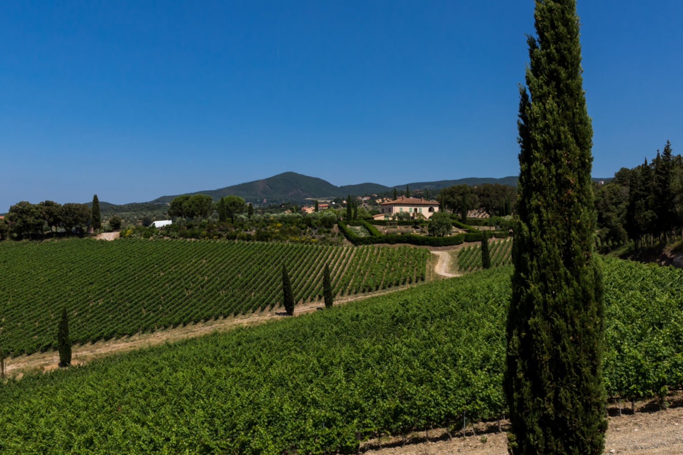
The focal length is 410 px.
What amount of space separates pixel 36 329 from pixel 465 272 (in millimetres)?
46404

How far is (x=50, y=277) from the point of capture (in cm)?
5254

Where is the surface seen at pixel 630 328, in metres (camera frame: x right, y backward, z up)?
(10.20, -13.84, -3.59)

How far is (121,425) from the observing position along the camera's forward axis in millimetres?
13459

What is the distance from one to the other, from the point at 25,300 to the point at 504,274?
48649 mm

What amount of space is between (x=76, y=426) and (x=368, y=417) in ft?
33.0

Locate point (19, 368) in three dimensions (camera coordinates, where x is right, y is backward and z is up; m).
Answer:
(-25.24, -33.42, -11.09)

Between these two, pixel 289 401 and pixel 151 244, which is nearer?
pixel 289 401

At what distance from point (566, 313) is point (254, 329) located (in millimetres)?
27768

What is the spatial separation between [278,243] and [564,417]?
6119 centimetres

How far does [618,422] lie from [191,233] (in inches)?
2987

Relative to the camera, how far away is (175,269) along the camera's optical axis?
55.0m

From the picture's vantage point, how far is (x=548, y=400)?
19.9ft

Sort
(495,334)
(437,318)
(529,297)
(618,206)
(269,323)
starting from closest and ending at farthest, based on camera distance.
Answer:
1. (529,297)
2. (495,334)
3. (437,318)
4. (269,323)
5. (618,206)

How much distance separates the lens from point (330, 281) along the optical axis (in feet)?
162

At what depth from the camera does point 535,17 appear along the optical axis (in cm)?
641

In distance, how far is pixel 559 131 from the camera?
20.0 feet

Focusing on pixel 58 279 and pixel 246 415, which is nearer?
pixel 246 415

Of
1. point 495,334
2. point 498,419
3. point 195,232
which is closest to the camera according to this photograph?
point 498,419

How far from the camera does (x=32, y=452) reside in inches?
488

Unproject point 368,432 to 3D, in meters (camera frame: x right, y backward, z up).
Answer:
(0.89, -12.87, -6.50)

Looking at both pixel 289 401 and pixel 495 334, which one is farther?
pixel 495 334

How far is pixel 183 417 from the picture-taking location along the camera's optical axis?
13377mm
